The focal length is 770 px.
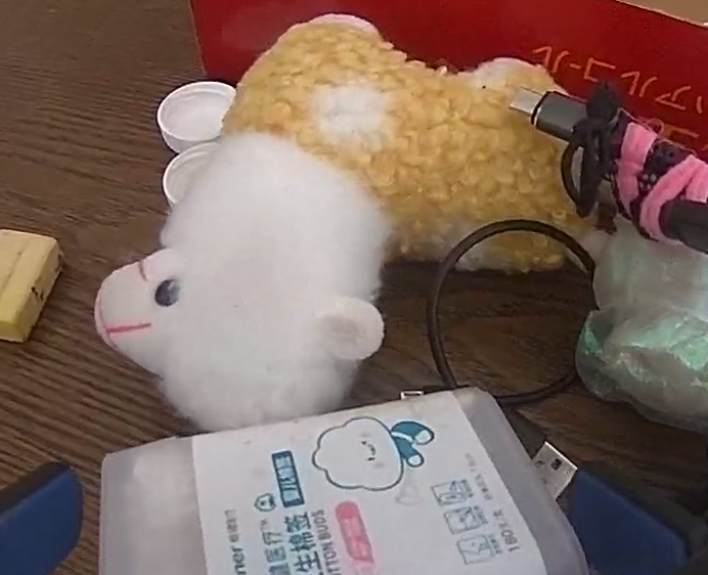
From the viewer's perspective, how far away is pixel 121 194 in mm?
241

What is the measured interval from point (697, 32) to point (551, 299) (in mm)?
87

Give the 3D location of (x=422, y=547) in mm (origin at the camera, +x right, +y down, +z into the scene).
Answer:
(12, 44, 123)

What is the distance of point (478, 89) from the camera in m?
0.191

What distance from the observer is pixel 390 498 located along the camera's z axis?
13.4cm

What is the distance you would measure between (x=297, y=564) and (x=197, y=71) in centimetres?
20.9

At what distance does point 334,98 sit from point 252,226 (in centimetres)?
4.0

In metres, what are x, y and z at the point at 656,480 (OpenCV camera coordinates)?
(0.079, 0.050, 0.185)

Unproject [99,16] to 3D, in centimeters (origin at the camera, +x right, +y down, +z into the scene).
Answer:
(-10.9, -11.7, 30.2)

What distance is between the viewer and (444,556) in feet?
0.399

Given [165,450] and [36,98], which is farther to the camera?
[36,98]

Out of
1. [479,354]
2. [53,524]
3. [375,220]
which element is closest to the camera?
[53,524]

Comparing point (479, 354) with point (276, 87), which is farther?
point (479, 354)

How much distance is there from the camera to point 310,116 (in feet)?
0.597

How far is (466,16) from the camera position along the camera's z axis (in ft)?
0.695

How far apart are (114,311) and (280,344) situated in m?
0.041

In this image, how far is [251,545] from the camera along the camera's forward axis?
126mm

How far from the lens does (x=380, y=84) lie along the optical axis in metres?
0.187

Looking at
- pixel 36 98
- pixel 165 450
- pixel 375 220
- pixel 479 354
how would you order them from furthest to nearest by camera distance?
pixel 36 98, pixel 479 354, pixel 375 220, pixel 165 450

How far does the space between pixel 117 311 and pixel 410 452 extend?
7.4cm

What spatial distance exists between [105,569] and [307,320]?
2.58 inches

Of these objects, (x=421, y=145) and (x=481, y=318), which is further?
(x=481, y=318)

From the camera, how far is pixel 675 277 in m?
0.162
